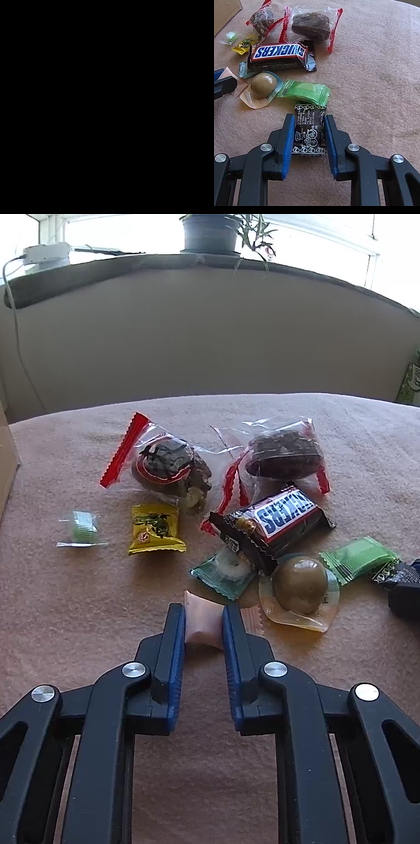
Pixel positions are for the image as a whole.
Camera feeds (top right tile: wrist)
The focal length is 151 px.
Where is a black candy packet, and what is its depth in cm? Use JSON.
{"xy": [309, 133], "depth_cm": 11.2}
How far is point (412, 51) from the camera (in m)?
0.151
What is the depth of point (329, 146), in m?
0.084
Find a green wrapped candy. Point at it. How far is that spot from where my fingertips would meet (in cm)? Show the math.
Where the fingertips would meet: at (308, 123), depth ≈ 12.9 cm
Green wrapped candy: at (306, 91), depth ≈ 13.9 cm
Forward = object depth - fingertip depth = 13.9 - 12.9 = 1.0 cm
Right of the fingertips ≈ -0.1 cm
Down from the fingertips ≈ -2.7 cm
Straight-line distance = √(forward² + right² + down²) = √(1.0² + (-0.1)² + (-2.7)²) = 2.9 cm
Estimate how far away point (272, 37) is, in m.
0.186
